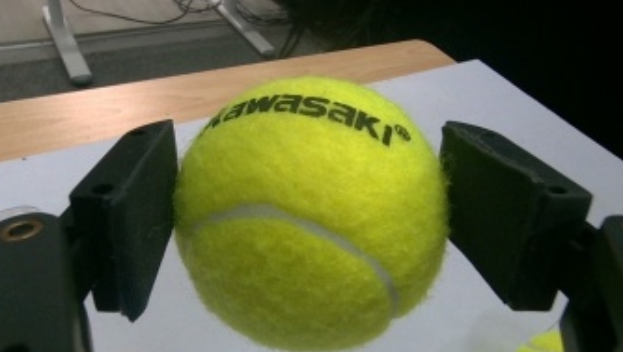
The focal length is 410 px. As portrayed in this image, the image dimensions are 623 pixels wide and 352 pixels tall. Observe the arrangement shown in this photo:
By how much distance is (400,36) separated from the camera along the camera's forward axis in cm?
162.3

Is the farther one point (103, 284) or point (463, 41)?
point (463, 41)

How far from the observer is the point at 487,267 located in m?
0.089

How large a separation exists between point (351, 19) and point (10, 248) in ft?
5.963

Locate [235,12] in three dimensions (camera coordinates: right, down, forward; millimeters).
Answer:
(-384, -827, 2031)

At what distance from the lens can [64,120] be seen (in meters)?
0.358

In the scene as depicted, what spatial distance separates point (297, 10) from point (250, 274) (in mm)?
2129

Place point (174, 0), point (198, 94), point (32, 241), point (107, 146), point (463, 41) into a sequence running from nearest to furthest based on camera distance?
point (32, 241) → point (107, 146) → point (198, 94) → point (463, 41) → point (174, 0)

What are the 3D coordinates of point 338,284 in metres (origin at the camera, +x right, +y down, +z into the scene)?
(0.004, 0.018, 0.068)

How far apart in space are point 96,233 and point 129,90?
1.268 ft

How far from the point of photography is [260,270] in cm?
6.8

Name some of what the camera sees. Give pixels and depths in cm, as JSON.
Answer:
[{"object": "yellow ball", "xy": [310, 213], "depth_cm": 6.6}]

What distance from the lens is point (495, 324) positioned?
11.75 inches

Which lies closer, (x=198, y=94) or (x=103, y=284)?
(x=103, y=284)

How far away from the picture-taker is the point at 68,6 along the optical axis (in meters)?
1.740

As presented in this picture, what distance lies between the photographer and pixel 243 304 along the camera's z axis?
7.3cm

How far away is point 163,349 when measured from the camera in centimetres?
22.4

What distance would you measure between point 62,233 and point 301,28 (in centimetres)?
216.4
